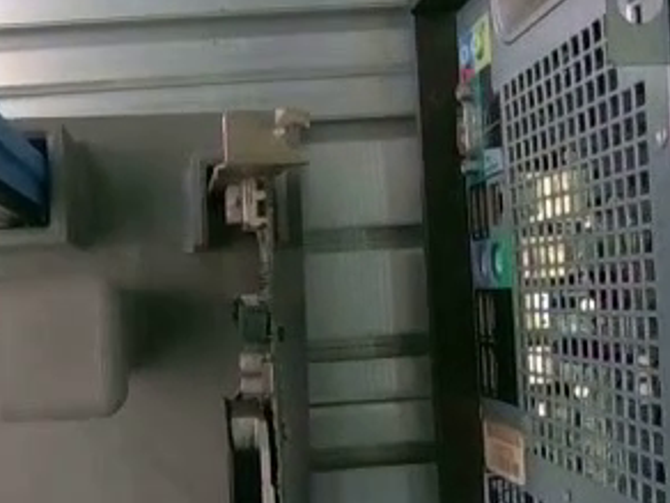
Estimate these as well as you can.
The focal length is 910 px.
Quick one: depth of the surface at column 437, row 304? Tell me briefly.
Somewhere near 31.8 centimetres.
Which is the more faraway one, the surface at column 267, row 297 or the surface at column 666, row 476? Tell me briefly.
The surface at column 267, row 297 is deeper.
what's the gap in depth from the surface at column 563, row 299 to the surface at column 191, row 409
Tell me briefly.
By about 6.8 centimetres.
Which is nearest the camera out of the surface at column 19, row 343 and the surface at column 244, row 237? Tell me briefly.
Closer: the surface at column 19, row 343
